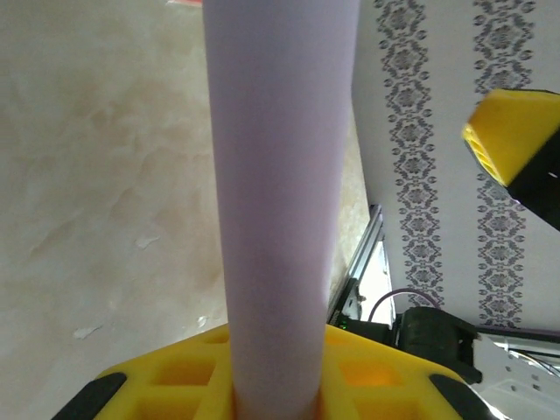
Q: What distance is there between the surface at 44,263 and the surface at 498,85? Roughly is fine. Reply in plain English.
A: The Euclidean distance from the surface at 44,263 to the surface at 498,85 measures 599 mm.
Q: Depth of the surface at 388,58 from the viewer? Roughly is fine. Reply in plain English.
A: The surface at 388,58 sits 554 mm from the camera.
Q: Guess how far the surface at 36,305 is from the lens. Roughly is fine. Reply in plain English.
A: The surface at 36,305 is at a depth of 142 mm.
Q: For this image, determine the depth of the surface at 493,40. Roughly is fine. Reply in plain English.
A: Measured from the camera, the surface at 493,40 is 486 mm away.
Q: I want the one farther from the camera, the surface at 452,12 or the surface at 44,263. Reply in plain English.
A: Looking at the surface at 452,12 and the surface at 44,263, the one further back is the surface at 452,12.
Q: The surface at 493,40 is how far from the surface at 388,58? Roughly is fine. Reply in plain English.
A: Going straight from the surface at 388,58 to the surface at 493,40 covers 145 mm.
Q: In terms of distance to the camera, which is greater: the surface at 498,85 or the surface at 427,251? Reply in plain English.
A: When the surface at 498,85 and the surface at 427,251 are compared by camera distance, the farther is the surface at 427,251.
